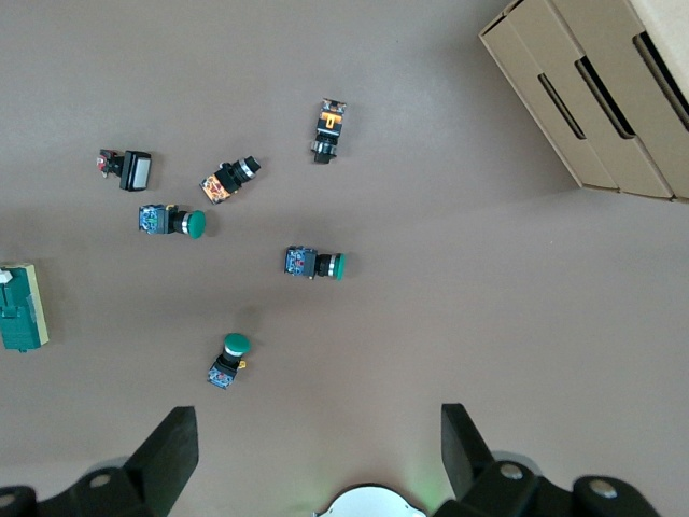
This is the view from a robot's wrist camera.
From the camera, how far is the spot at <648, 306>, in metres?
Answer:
Approximately 0.599 metres.
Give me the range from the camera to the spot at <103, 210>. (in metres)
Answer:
Approximately 0.568 metres.
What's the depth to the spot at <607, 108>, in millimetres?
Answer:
Approximately 384 millimetres.
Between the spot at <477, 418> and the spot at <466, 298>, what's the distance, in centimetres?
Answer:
Approximately 20.2 centimetres.
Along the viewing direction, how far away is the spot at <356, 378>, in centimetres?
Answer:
Approximately 63.4 centimetres.
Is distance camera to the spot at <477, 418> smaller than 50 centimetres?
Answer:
No.
